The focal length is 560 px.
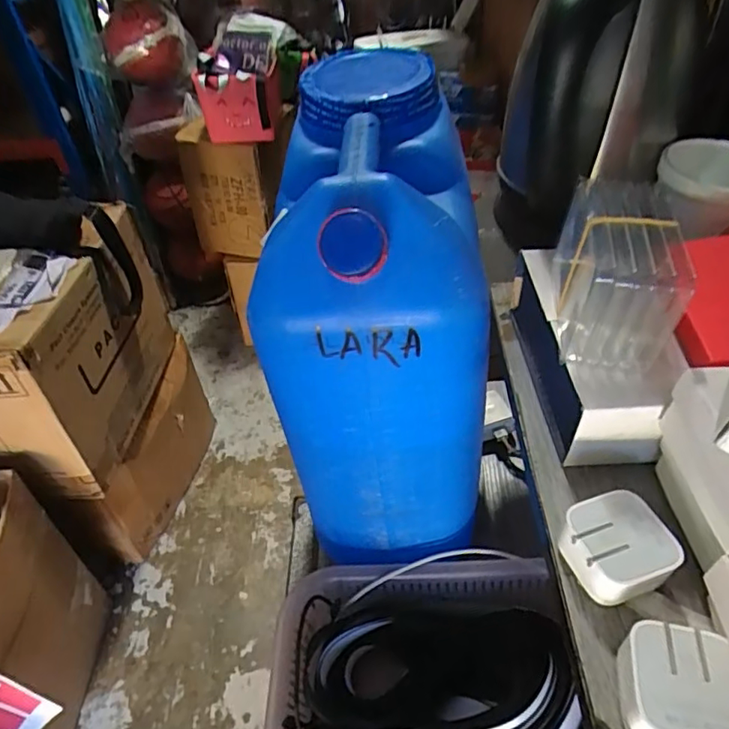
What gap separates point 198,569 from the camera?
1.465 metres

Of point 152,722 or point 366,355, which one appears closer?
point 366,355

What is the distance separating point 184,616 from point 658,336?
1.398m

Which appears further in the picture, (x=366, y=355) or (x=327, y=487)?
(x=327, y=487)

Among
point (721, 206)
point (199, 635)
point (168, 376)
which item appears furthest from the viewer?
point (168, 376)

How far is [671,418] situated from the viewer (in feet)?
0.973

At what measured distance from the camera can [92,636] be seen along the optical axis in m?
1.303

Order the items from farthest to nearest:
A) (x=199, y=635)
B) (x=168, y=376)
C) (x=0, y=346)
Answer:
(x=168, y=376) → (x=199, y=635) → (x=0, y=346)

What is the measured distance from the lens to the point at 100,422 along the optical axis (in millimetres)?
1161

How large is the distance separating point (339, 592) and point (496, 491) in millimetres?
232

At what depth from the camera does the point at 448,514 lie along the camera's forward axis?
511 mm

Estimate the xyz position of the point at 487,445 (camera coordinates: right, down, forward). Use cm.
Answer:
(15.3, 10.0, 69.7)

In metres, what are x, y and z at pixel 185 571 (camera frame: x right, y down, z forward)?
(-0.470, 0.543, 1.470)

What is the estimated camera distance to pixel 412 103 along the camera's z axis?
17.73 inches

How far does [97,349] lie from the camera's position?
3.771ft

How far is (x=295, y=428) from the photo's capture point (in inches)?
16.88

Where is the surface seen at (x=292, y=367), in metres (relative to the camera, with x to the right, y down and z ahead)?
(-0.049, 0.002, 0.376)

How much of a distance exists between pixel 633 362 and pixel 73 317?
1.057 meters

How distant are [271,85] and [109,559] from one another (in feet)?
4.390

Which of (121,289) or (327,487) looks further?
(121,289)

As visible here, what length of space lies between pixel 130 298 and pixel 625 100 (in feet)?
3.695

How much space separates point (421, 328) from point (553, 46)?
189 millimetres

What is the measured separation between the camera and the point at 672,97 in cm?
42.0
